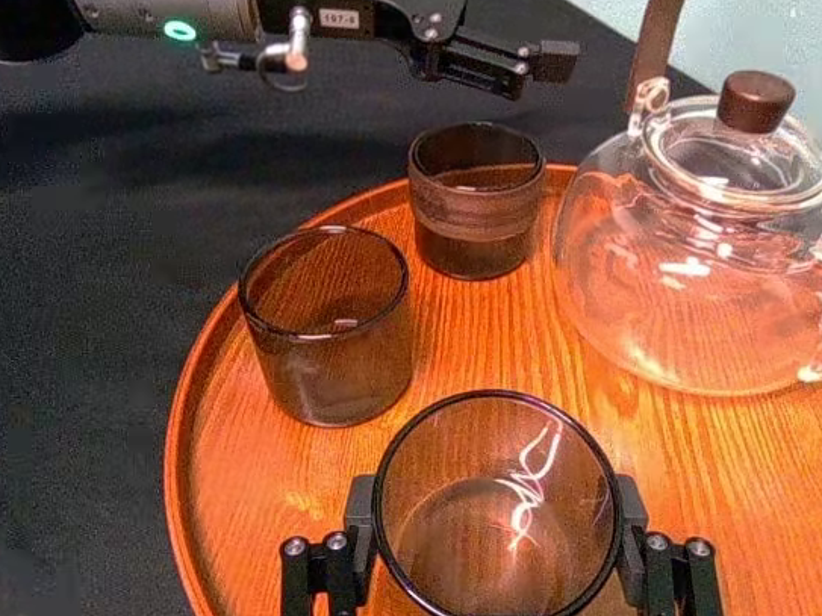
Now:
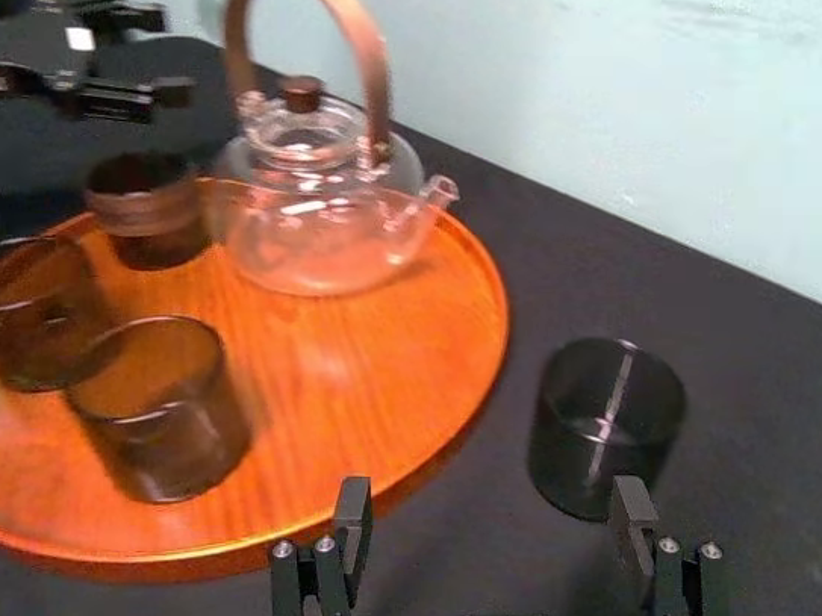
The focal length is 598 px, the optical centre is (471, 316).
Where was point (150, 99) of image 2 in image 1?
[525, 67]
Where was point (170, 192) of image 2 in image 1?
[511, 195]
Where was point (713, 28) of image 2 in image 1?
out of view
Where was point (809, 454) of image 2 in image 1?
out of view
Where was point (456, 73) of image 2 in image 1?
out of view
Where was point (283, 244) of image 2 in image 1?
[646, 307]
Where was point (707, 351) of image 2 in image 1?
out of view
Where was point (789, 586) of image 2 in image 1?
out of view
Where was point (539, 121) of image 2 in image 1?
out of view
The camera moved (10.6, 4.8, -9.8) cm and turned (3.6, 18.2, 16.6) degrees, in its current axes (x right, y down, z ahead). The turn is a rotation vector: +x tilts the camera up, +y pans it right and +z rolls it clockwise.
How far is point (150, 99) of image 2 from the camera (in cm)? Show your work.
Same point in image 1: (525, 67)
Lens distortion: small
With the camera's turn undone = (525, 67) rotated by (-3.6, -18.2, -16.6) degrees = (266, 123)
Shift in x = 266 - 150 = 116 px
Pixels from centre = 266 - 471 = -205 px
Depth = (focal length × move right - pixels from centre × move ahead) / shift = (598 × 10.6 - (-205) × (-9.8)) / 116 = (6338.8 - 2009) / 116 = 4329.8 / 116 = 37.3 cm
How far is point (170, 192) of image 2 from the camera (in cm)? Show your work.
Same point in image 1: (511, 195)
Lens distortion: small
With the camera's turn undone = (511, 195) rotated by (-3.6, -18.2, -16.6) degrees = (289, 251)
Shift in x = 289 - 170 = 119 px
Pixels from centre = 289 - 471 = -182 px
Depth = (focal length × move right - pixels from centre × move ahead) / shift = (598 × 10.6 - (-182) × (-9.8)) / 119 = (6338.8 - 1783.6) / 119 = 4555.2 / 119 = 38.3 cm
